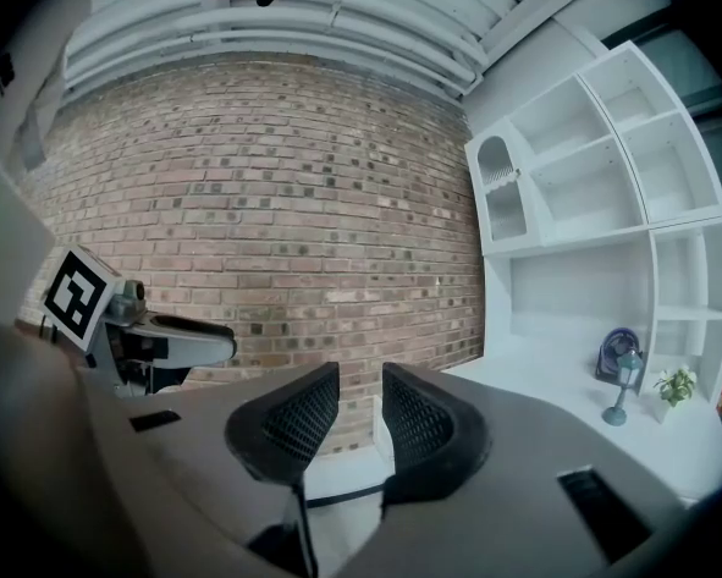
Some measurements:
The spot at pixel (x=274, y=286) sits 0.635 meters from the camera.
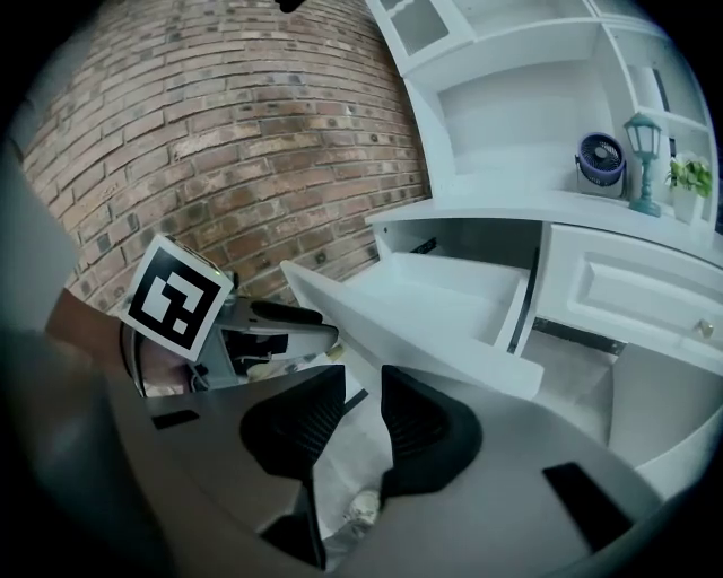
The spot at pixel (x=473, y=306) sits 0.291 meters from the camera.
